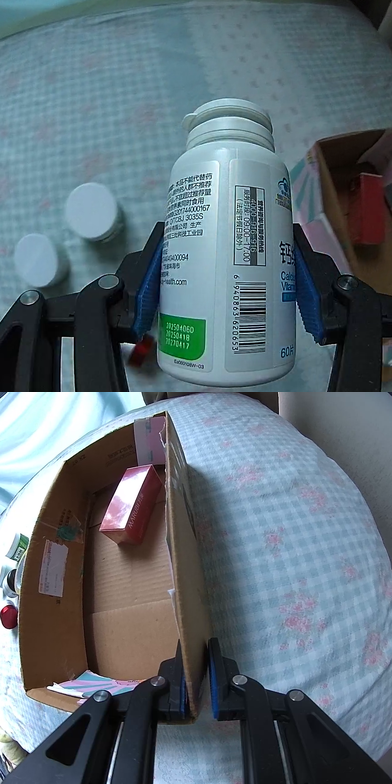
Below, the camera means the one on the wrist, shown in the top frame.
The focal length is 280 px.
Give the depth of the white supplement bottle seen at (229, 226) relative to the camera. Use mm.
About 84 millimetres
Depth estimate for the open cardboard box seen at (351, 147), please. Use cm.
About 35.8 centimetres
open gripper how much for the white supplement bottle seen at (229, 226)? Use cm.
About 4.5 centimetres
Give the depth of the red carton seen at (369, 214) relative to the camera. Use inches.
About 13.8 inches
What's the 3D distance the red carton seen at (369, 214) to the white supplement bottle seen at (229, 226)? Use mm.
About 336 millimetres
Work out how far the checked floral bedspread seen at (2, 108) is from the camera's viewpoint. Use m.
About 0.372 metres
